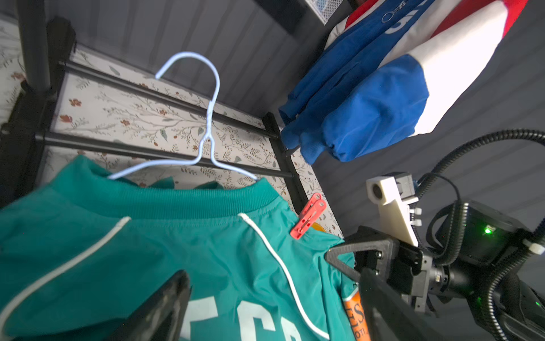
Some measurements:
To bring the red peg within the gripper's grasp, should the gripper travel toward the camera image's left side?
Answer: no
If the red peg slid straight away from the gripper, which way would it move across this image, left or right?
Answer: right
